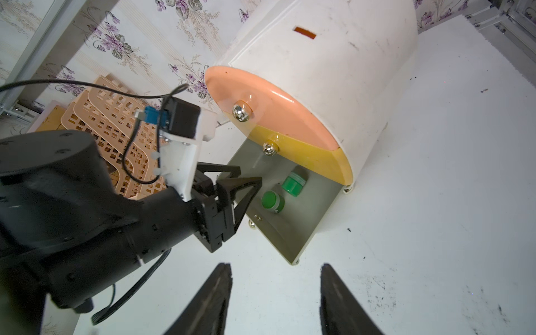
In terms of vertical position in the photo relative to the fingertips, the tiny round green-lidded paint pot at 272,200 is further up.
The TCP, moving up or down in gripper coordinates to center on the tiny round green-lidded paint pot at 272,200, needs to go 12 cm down.
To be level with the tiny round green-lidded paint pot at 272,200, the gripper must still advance 22 cm.
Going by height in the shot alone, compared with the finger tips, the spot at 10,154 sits higher.
